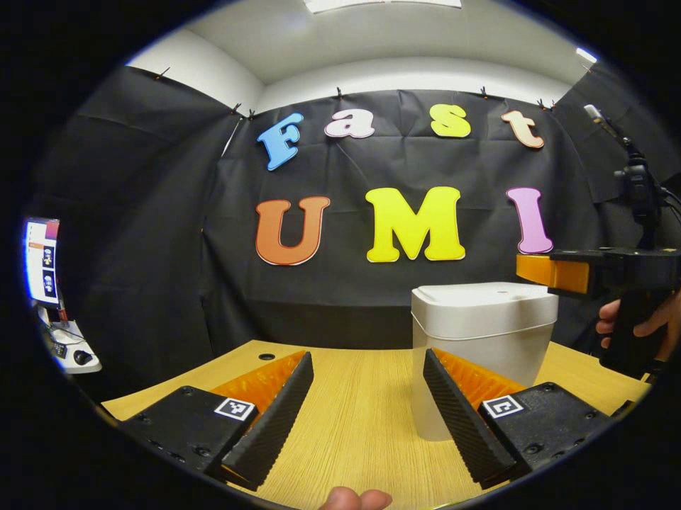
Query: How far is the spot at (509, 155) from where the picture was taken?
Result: 64.3 centimeters.
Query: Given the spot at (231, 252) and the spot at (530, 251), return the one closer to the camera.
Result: The spot at (530, 251).
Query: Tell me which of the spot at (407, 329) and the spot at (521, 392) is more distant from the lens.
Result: The spot at (407, 329).
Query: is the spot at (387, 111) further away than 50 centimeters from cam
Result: Yes.
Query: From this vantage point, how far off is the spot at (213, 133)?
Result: 73.6 centimeters.
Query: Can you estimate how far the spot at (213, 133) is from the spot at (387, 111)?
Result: 76.5 centimeters.
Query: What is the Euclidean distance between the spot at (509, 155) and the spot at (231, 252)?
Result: 118.6 centimeters.
